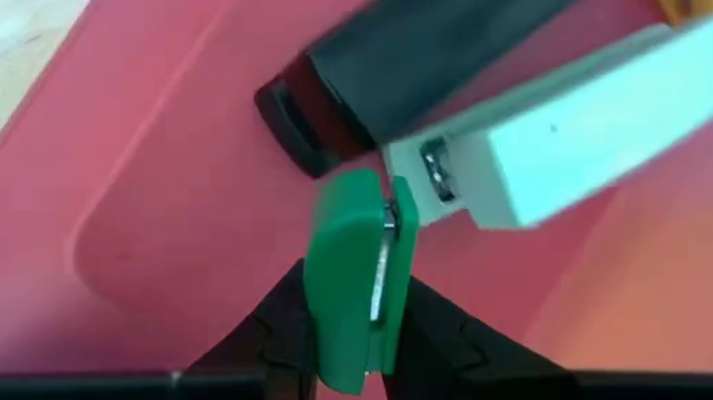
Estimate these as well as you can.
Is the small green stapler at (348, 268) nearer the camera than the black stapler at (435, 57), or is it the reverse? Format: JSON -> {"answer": "small green stapler"}
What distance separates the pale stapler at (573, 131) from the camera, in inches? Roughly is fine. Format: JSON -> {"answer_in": 4}
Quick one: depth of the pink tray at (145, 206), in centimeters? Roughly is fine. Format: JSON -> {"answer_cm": 15}
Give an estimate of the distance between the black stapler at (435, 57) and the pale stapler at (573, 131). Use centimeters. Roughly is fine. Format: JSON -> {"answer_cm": 4}
